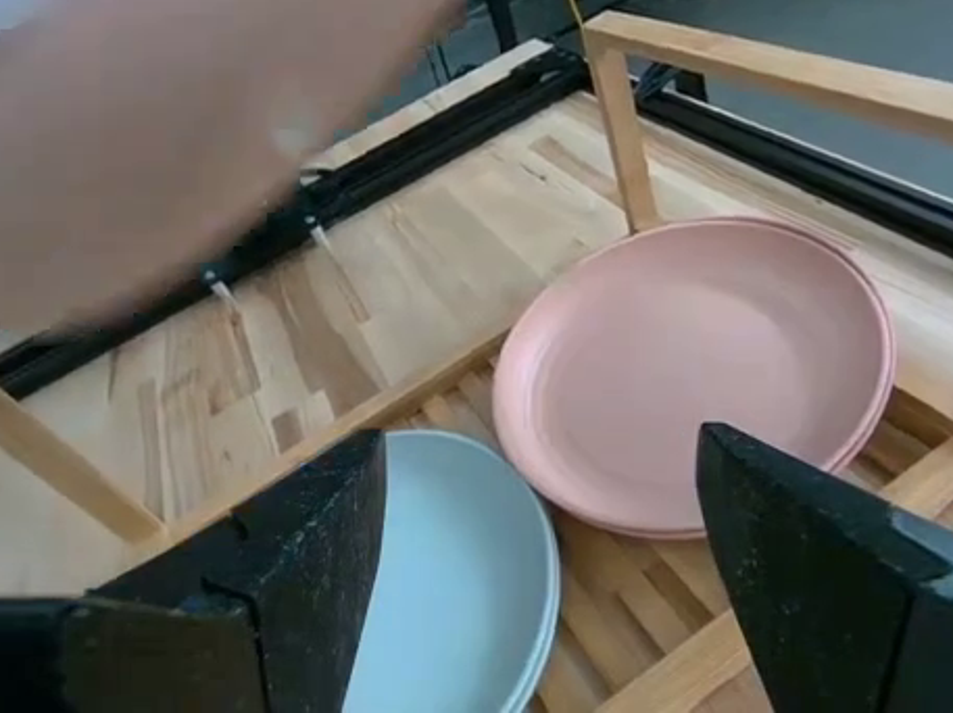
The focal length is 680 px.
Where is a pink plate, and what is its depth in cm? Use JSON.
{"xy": [714, 324], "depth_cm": 36.4}
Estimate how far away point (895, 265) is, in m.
0.40
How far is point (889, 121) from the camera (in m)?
0.23
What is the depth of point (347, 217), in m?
0.68
